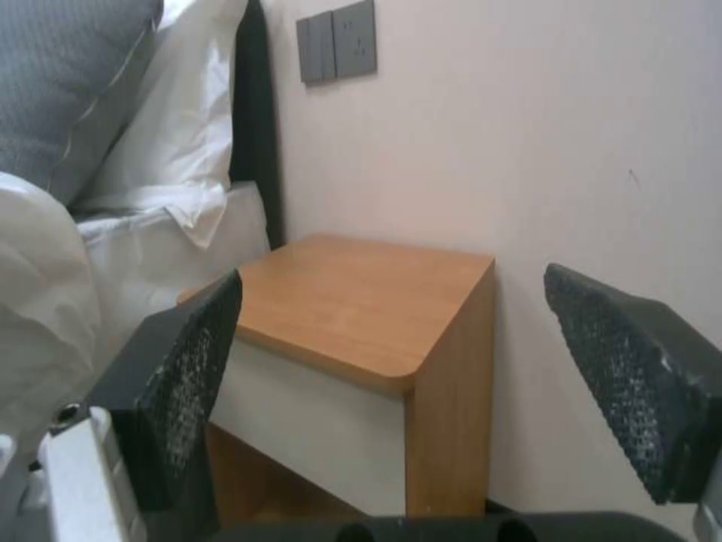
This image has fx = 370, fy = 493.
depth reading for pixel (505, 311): 62.0 centimetres.
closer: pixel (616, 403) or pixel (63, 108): Pixel (616, 403).
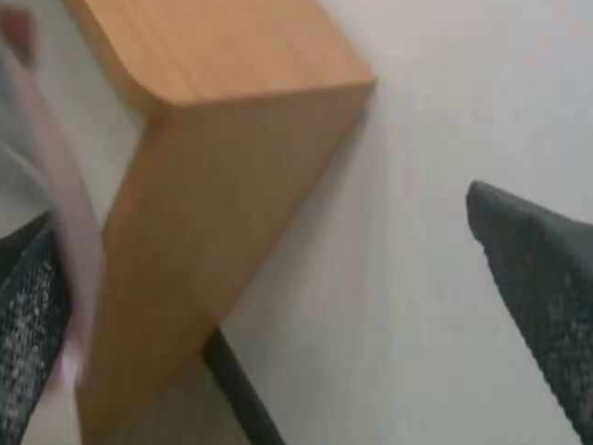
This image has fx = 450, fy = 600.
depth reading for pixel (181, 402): 66.7 centimetres.
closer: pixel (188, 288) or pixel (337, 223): Pixel (188, 288).
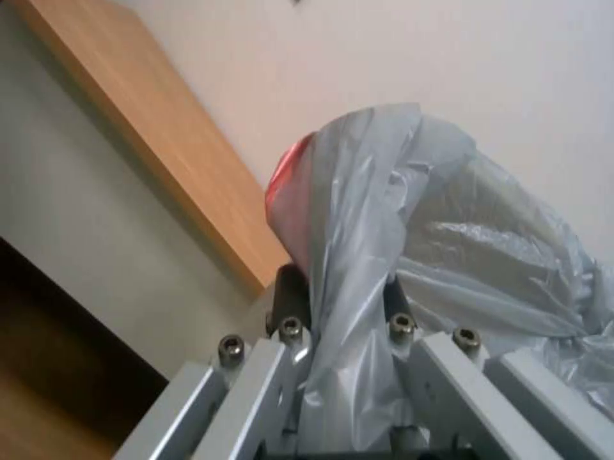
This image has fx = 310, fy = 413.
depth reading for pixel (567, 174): 77.7 centimetres.
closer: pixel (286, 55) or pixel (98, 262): Pixel (98, 262).
